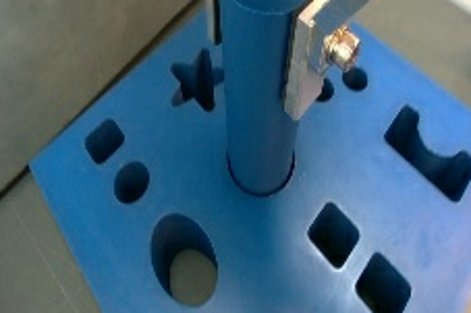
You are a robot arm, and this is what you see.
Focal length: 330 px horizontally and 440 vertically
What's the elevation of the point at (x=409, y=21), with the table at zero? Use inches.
It's 0.0 inches up.
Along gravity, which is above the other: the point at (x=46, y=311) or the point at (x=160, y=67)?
The point at (x=160, y=67) is higher.
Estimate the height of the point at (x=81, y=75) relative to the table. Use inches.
It's 0.6 inches up.
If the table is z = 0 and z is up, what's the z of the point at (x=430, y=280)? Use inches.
It's 1.9 inches up.
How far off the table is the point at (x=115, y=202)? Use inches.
Its height is 1.9 inches.
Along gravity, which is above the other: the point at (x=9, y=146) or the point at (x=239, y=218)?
It's the point at (x=239, y=218).
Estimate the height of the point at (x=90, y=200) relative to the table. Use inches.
It's 1.9 inches up.
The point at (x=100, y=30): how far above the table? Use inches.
It's 1.1 inches up.
